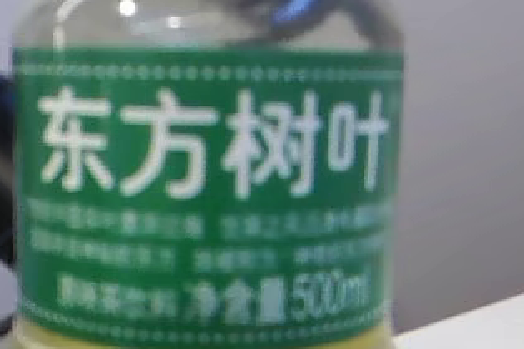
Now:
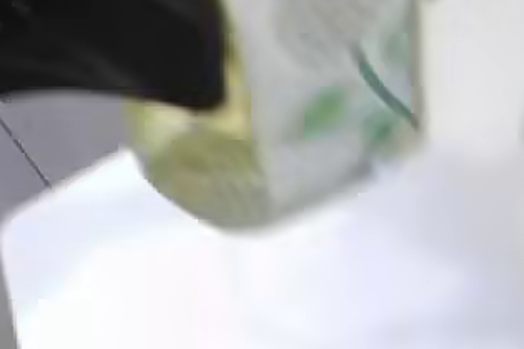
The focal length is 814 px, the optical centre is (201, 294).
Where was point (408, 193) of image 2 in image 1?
out of view
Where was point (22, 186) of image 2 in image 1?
out of view
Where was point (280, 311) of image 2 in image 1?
out of view
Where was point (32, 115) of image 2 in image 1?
out of view
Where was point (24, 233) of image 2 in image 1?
out of view
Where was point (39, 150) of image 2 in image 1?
out of view
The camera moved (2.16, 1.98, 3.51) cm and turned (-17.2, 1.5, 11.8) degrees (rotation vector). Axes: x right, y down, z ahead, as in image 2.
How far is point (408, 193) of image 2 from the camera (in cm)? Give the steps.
Match in image 1: out of view, so can't triangulate
Estimated depth ≈ 58.1 cm
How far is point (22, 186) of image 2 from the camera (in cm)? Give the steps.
Match in image 1: out of view, so can't triangulate
Estimated depth ≈ 136.0 cm
